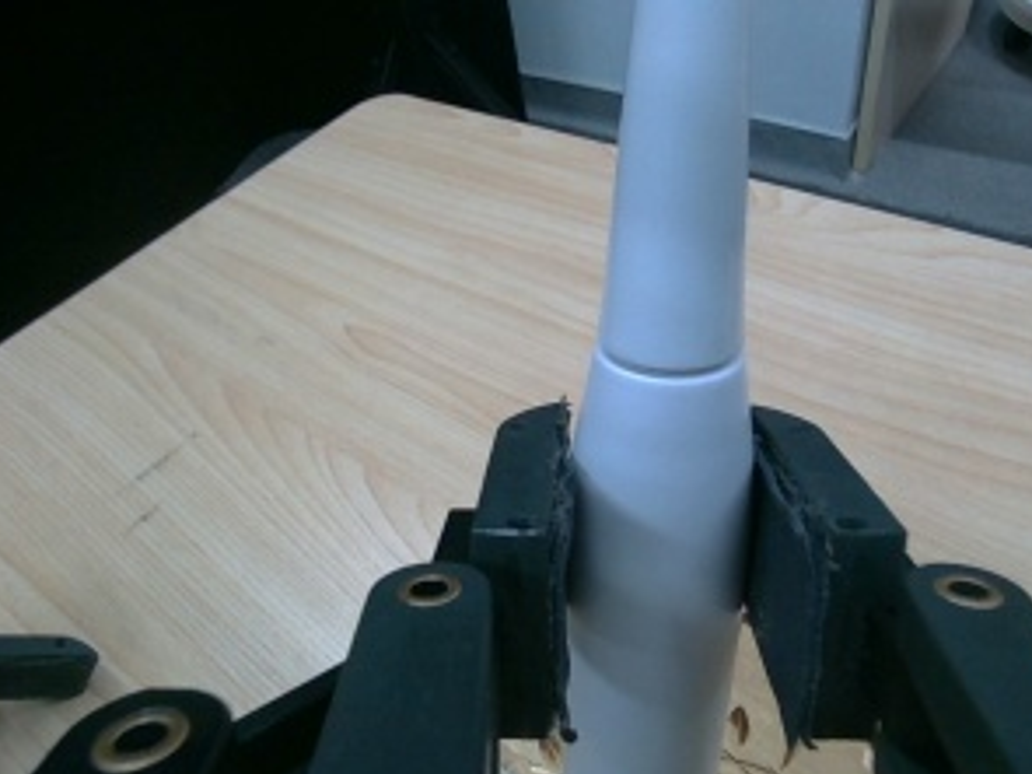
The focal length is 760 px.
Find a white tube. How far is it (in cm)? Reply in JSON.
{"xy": [662, 450], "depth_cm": 8.6}
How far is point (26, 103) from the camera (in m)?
1.080
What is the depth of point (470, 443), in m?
0.295
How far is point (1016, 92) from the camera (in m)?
1.457
